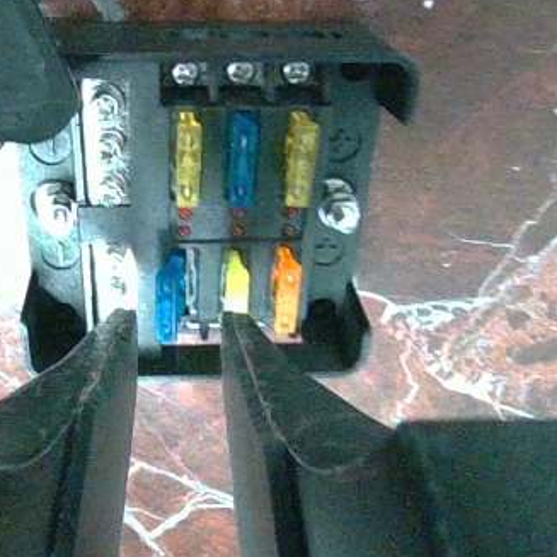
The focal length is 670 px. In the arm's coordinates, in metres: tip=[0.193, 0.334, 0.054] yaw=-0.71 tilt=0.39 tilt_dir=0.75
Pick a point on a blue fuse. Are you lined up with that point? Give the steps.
Blue fuse: at (244, 125)
Going straight down, the gripper lands at: (157, 289)
Offset right in the image ≈ 0.020 m
Offset up in the image ≈ 0.041 m
Image right, in the arm's axes = (cos(yaw), sin(yaw)) = (cos(-0.71), sin(-0.71)) = (0.758, -0.652)
Image up, in the arm's axes = (-sin(yaw), cos(yaw)) = (0.652, 0.758)
Move = offset right * image right + offset up * image up = 0.020 * (0.758, -0.652) + 0.041 * (0.652, 0.758) = (0.042, 0.018) m
Goal = tip + move = (0.193, 0.334) + (0.042, 0.018) = (0.235, 0.352) m
Length of the move = sqrt(0.042^2 + 0.018^2) = 0.046 m
Lined up (within 0.02 m)? 0.046 >= 0.02, so no
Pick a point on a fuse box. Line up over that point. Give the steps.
Fuse box: at (200, 193)
Going straight down, the gripper lands at: (157, 289)
Offset right in the image ≈ 0.011 m
Offset up in the image ≈ 0.023 m
Image right, in the arm's axes = (cos(yaw), sin(yaw)) = (cos(-0.71), sin(-0.71)) = (0.758, -0.652)
Image up, in the arm's axes = (-sin(yaw), cos(yaw)) = (0.652, 0.758)
Move = offset right * image right + offset up * image up = 0.011 * (0.758, -0.652) + 0.023 * (0.652, 0.758) = (0.023, 0.010) m
Goal = tip + move = (0.193, 0.334) + (0.023, 0.010) = (0.216, 0.344) m
Length of the move = sqrt(0.023^2 + 0.010^2) = 0.025 m
Lined up before the move (within 0.02 m)? 0.025 >= 0.02, so no
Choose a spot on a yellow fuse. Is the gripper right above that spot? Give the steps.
Yellow fuse: at (302, 142)
Going straight down, the gripper lands at: (157, 289)
Offset right in the image ≈ 0.033 m
Offset up in the image ≈ 0.037 m
Image right, in the arm's axes = (cos(yaw), sin(yaw)) = (cos(-0.71), sin(-0.71)) = (0.758, -0.652)
Image up, in the arm's axes = (-sin(yaw), cos(yaw)) = (0.652, 0.758)
Move = offset right * image right + offset up * image up = 0.033 * (0.758, -0.652) + 0.037 * (0.652, 0.758) = (0.049, 0.007) m
Goal = tip + move = (0.193, 0.334) + (0.049, 0.007) = (0.242, 0.341) m
Length of the move = sqrt(0.049^2 + 0.007^2) = 0.049 m
Lined up (within 0.02 m)? 0.049 >= 0.02, so no
